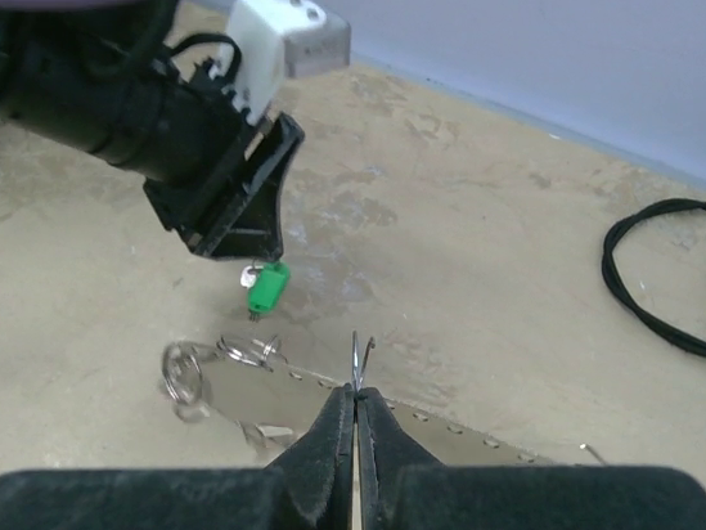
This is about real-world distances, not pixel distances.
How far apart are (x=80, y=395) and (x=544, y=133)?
489mm

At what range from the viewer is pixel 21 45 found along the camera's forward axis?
232 millimetres

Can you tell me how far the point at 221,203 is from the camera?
1.086ft

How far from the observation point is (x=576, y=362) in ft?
1.394

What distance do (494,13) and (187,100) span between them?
0.381 m

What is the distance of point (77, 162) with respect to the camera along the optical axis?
0.531m

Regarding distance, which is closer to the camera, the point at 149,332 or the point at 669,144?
the point at 149,332

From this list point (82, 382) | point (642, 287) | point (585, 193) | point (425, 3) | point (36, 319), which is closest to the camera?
point (82, 382)

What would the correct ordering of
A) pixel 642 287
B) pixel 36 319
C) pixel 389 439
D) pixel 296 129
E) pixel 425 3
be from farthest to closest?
pixel 425 3, pixel 642 287, pixel 36 319, pixel 296 129, pixel 389 439

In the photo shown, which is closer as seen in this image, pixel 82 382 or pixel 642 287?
pixel 82 382

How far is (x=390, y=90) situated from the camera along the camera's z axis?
0.607 m

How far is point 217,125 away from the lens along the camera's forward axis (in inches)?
12.17

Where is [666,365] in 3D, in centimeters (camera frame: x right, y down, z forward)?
(24.5, 7.9, 42.5)

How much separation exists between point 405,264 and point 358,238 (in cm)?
4.8

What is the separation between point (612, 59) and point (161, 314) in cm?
47.0

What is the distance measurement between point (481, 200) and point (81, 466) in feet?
1.276

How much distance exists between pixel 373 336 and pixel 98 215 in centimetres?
26.7

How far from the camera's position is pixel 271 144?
326mm

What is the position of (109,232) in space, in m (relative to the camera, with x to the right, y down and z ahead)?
(-0.209, -0.028, 0.485)

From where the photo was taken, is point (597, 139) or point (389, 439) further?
point (597, 139)

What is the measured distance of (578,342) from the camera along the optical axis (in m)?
0.435

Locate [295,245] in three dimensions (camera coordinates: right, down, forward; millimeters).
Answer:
(-50, -17, 483)

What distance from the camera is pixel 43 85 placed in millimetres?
247
